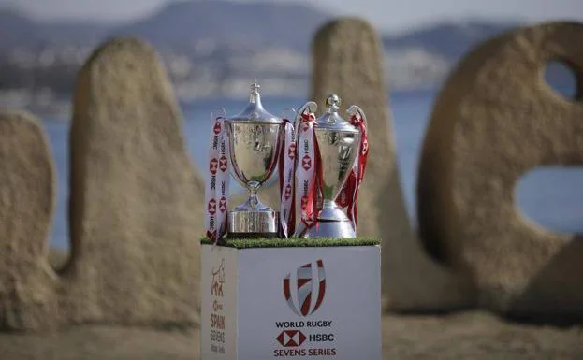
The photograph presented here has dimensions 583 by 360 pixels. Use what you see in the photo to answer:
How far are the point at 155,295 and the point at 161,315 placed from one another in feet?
0.58

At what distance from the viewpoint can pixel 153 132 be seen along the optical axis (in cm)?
1823

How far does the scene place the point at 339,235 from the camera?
483 inches

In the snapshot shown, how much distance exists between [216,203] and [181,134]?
20.0ft

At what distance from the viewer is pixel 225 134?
12.4 metres

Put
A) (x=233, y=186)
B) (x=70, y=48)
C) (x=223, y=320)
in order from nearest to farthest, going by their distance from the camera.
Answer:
(x=223, y=320) < (x=233, y=186) < (x=70, y=48)

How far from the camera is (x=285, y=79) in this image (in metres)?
51.4

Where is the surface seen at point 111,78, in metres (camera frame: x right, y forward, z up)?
(-1.53, 17.97, 0.87)

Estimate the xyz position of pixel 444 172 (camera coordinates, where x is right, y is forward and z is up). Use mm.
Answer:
(1403, 19337, 68)

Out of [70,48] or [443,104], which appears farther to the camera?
[70,48]

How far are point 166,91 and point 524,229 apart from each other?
3.57 m

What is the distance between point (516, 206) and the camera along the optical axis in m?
19.3

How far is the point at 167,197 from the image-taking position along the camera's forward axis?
18259 millimetres

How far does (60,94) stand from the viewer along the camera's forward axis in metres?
48.2

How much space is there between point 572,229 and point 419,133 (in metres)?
3.96

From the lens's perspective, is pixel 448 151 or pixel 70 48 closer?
pixel 448 151

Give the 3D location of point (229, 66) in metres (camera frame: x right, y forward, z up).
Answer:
(-1.54, 52.86, 2.83)

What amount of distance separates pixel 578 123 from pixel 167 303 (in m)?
4.29

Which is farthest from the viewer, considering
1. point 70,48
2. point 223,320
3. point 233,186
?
point 70,48

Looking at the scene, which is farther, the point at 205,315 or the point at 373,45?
the point at 373,45

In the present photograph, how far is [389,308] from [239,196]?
197 centimetres

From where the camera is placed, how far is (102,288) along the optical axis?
1775 cm

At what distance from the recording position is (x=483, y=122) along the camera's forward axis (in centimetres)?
1921
